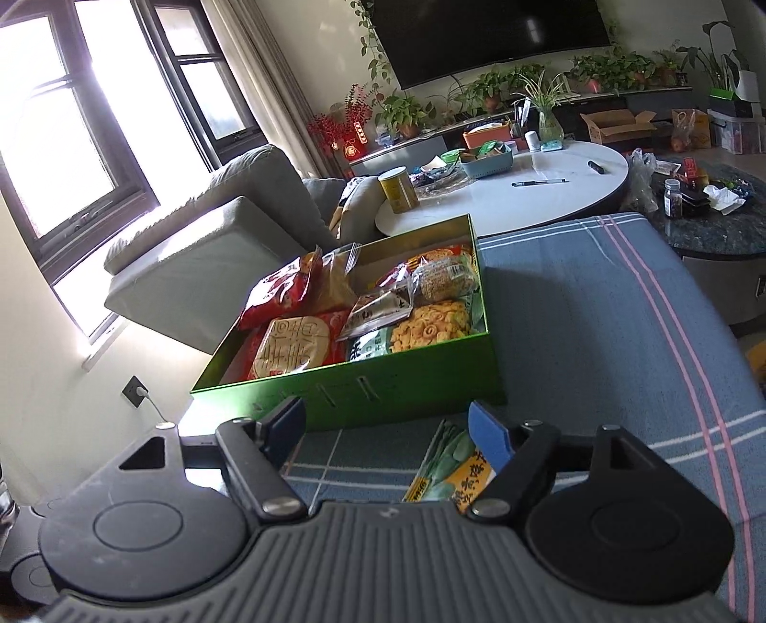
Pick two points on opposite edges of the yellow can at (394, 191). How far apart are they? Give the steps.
True size: about 8.1 cm
Opposite edges: (385, 195), (412, 185)
Size in pixels = sqrt((412 - 385)^2 + (195 - 185)^2) = 29 px
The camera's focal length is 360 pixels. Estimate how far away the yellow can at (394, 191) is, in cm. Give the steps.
Depth = focal length * true size / size in pixels = 360 * 8.1 / 29 = 100.6 cm
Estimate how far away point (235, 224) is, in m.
0.535
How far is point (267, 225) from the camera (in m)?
0.604
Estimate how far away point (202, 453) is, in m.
0.080
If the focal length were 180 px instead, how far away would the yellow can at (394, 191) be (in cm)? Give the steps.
Depth = focal length * true size / size in pixels = 180 * 8.1 / 29 = 50.3 cm
